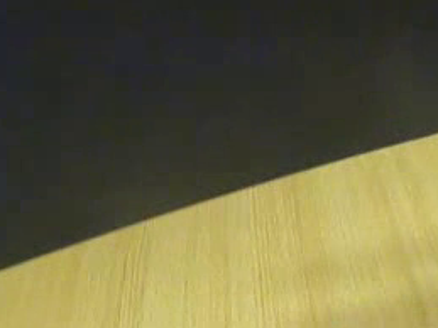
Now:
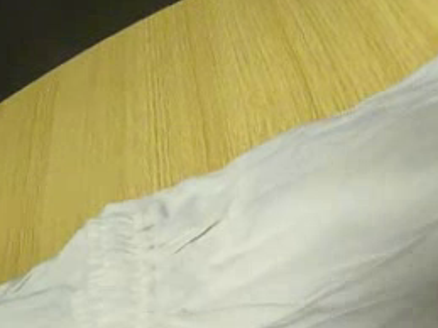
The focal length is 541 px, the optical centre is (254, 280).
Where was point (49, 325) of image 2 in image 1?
out of view
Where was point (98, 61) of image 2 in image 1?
[199, 223]
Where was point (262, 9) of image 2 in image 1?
[380, 201]
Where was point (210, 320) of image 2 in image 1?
out of view
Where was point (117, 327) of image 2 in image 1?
out of view
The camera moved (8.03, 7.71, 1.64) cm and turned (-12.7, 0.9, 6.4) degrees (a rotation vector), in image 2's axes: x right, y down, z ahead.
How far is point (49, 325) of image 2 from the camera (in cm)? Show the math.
Same point in image 1: out of view, so can't triangulate
Depth ≈ 34.5 cm
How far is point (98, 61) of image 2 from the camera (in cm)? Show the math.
Same point in image 1: (199, 223)
Lens distortion: too large to triangulate
Depth ≈ 48.8 cm
